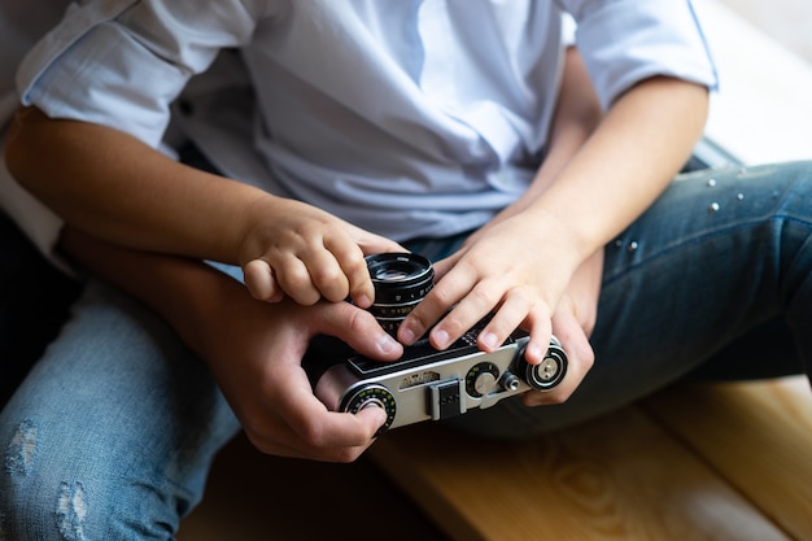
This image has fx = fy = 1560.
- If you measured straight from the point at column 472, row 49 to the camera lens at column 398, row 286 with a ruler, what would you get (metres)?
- Roughly 0.212 metres.
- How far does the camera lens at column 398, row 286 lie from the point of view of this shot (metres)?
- Roughly 0.820 metres.
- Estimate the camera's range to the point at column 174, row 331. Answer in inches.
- Roughly 37.2 inches.
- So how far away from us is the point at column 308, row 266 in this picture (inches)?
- Roughly 32.5 inches.
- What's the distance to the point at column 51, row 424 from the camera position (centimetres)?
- Roughly 86.7 centimetres.
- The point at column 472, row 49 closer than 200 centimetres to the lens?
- Yep.
